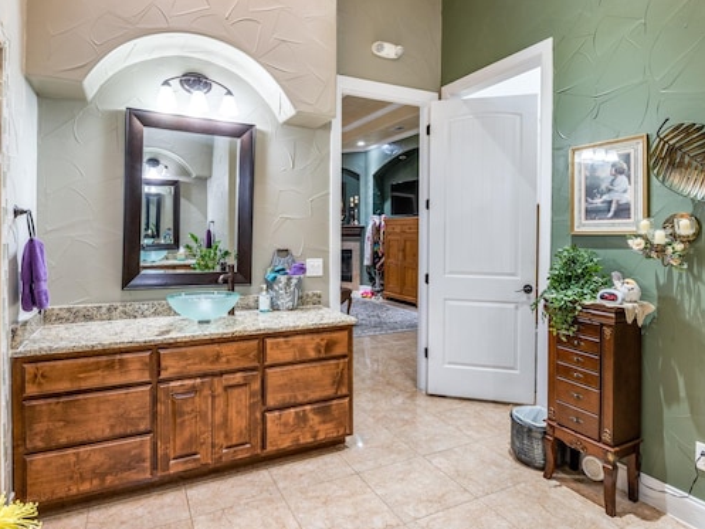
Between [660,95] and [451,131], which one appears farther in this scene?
[451,131]

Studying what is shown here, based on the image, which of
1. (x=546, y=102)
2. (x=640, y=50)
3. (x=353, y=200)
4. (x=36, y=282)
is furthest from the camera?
(x=353, y=200)

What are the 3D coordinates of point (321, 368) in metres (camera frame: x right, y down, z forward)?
(-0.19, 0.62, 2.56)

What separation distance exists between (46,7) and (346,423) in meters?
2.77

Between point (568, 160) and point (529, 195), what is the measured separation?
0.63 meters

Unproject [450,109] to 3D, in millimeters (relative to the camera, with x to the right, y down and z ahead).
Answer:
(795, -1273, 3508)

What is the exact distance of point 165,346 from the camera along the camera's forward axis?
2119mm

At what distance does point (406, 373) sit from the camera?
4241 mm

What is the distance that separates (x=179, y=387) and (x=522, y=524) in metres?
1.79

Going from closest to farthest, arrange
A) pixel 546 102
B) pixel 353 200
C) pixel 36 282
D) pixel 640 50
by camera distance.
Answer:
1. pixel 36 282
2. pixel 640 50
3. pixel 546 102
4. pixel 353 200

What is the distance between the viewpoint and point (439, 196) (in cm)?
355

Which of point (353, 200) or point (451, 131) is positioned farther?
point (353, 200)

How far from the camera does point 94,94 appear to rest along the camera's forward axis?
92.9 inches

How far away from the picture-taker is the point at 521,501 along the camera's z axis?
228 centimetres

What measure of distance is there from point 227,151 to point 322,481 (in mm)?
2098

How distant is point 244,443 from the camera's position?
2.35 meters

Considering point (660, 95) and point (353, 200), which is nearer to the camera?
point (660, 95)

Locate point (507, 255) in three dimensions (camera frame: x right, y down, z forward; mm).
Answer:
(1190, -70, 3384)

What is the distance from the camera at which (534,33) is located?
2920 millimetres

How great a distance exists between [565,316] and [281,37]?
2293 mm

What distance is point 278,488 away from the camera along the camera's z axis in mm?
2276

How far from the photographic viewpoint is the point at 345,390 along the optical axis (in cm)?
265

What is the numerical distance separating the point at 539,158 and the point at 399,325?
3875 millimetres
